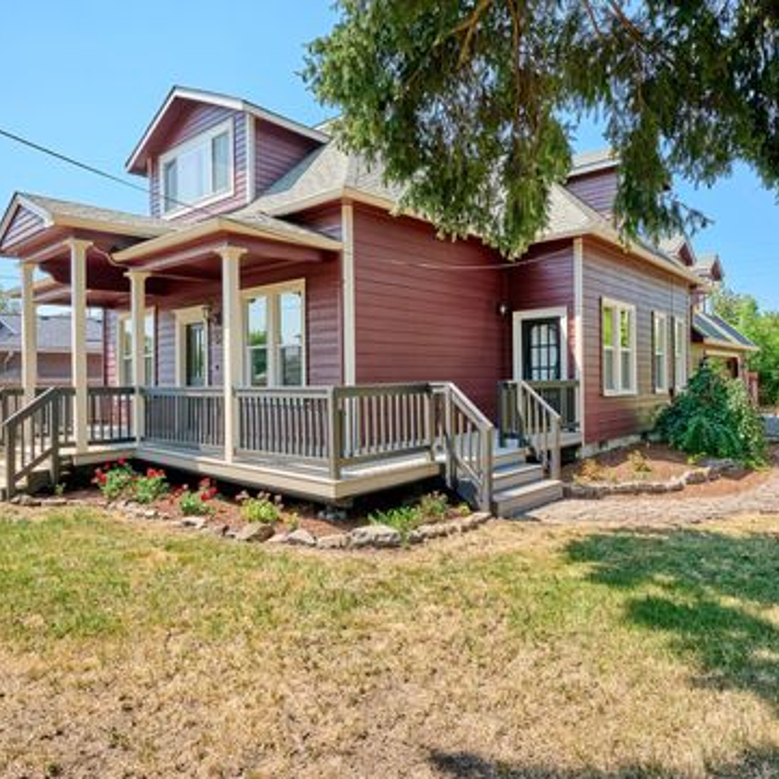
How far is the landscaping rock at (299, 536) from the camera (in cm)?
609.4
